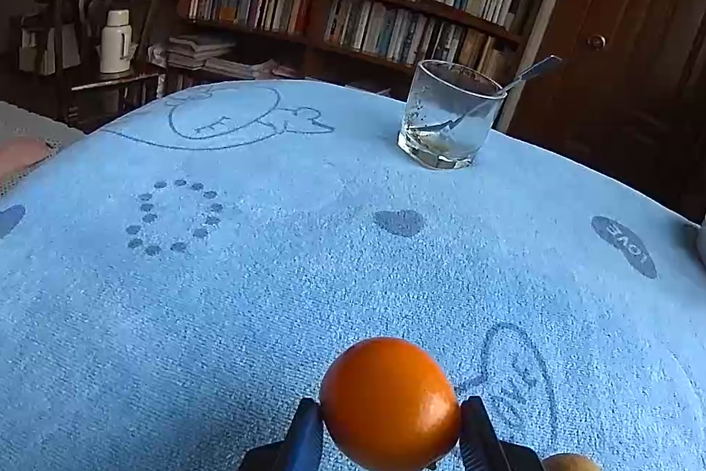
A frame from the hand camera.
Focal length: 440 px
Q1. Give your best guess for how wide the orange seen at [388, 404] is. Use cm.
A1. approximately 3.4 cm

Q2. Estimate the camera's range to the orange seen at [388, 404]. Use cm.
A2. approximately 10.9 cm

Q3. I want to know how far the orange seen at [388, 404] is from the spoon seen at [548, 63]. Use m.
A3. approximately 0.272 m

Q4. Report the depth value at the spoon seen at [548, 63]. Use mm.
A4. approximately 267 mm

